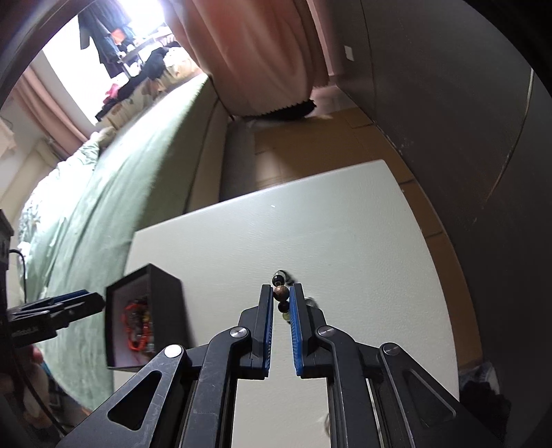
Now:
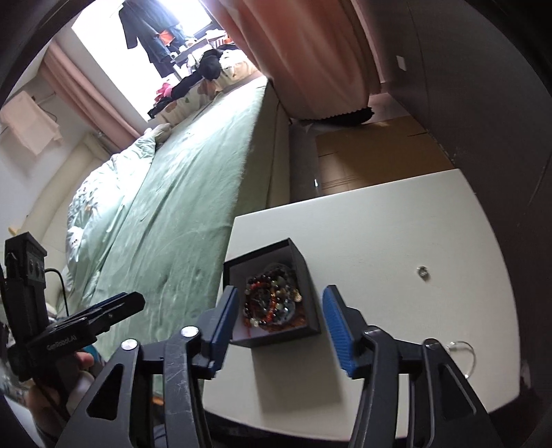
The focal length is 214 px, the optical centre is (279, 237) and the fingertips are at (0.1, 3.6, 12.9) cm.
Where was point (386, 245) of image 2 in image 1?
[262, 263]
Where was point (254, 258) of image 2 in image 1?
[131, 283]
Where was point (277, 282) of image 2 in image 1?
[147, 307]
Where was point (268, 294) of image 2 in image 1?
[142, 319]
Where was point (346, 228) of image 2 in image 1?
[223, 242]
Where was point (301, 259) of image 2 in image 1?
[165, 284]
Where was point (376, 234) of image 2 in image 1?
[252, 248]
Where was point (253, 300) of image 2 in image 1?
[129, 324]
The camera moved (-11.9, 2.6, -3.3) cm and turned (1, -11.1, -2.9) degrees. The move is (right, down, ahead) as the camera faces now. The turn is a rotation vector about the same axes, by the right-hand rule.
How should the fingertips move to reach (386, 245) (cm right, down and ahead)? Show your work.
Same point in image 1: (262, 263)
Lens distortion: too large to triangulate
Estimated depth ≈ 26.5 cm
Right of the camera ≈ 14.6 cm
Down from the camera ≈ 1.1 cm
Offset = (right, down, depth) − fingertips = (14.6, 1.1, 26.5) − (0.1, 3.6, 12.9) = (14.5, -2.5, 13.6) cm
Between the fingers? no
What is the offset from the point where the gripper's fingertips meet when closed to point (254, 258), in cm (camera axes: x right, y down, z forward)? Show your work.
Same point in image 1: (131, 283)
Lens distortion: too large to triangulate
Estimated depth ≈ 29.0 cm
Right of the camera ≈ -3.3 cm
Down from the camera ≈ 3.0 cm
Offset = (right, down, depth) − fingertips = (-3.3, 3.0, 29.0) − (0.1, 3.6, 12.9) = (-3.4, -0.6, 16.1) cm
Between the fingers? no
